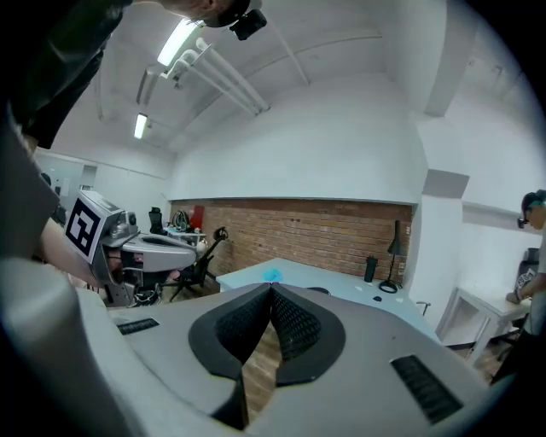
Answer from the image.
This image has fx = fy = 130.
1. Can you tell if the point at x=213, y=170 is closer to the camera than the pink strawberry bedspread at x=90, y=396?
not in this picture
2. I'd like the distance from the camera to the table at x=350, y=288.
about 0.74 m
